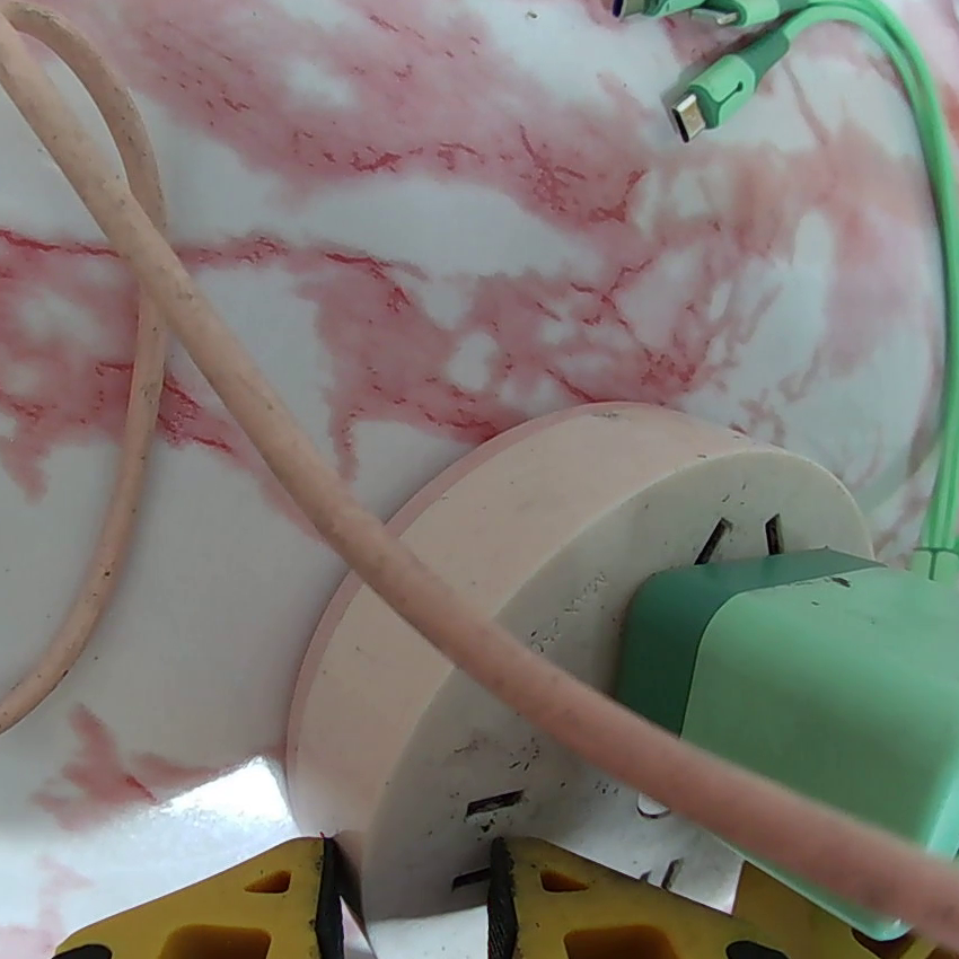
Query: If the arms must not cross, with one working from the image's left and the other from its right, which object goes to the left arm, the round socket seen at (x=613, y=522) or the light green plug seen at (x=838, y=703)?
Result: the round socket
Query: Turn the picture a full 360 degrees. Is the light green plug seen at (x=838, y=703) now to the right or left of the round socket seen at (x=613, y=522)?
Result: right
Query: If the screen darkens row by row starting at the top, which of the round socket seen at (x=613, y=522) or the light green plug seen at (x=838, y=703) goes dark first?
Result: the round socket
